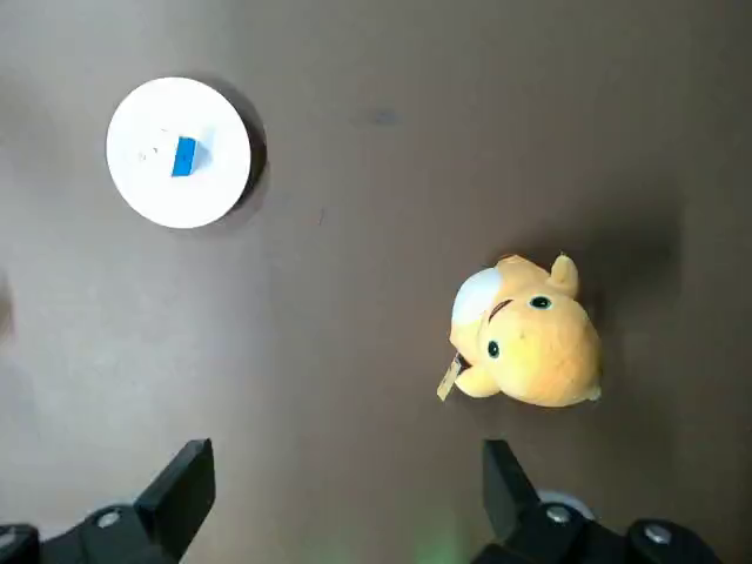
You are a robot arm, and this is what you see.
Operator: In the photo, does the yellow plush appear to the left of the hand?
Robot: No
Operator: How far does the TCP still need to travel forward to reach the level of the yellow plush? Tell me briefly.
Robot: The axial distance from the jaws to the yellow plush is 238 millimetres.
